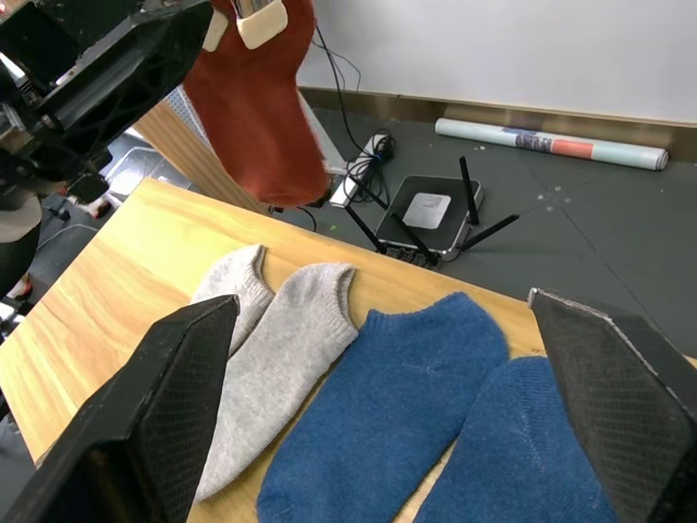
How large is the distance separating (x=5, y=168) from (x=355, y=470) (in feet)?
0.747

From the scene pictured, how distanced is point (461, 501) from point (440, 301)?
0.117 metres

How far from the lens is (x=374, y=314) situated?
30.9 centimetres

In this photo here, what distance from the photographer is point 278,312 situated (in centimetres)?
34.1

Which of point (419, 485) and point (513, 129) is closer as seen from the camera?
point (419, 485)

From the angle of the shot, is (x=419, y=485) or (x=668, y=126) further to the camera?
(x=668, y=126)

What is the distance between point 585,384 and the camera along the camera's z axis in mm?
80

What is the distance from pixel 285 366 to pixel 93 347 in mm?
263

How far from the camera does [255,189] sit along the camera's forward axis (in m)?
0.318

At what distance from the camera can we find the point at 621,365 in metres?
0.069

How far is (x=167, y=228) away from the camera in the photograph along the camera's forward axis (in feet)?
1.657

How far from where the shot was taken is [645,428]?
64 mm

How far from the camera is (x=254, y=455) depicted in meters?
0.289

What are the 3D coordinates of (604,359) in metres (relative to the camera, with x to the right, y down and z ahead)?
(0.045, 0.017, 0.074)

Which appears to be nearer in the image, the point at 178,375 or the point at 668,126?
the point at 178,375

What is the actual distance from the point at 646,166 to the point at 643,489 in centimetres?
113.2

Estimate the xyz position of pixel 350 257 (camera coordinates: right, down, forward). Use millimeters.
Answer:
(1, -2, 350)

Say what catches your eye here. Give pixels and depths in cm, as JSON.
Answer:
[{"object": "black router", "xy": [430, 213], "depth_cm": 110.8}, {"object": "paper roll", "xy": [549, 143], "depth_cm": 108.1}]
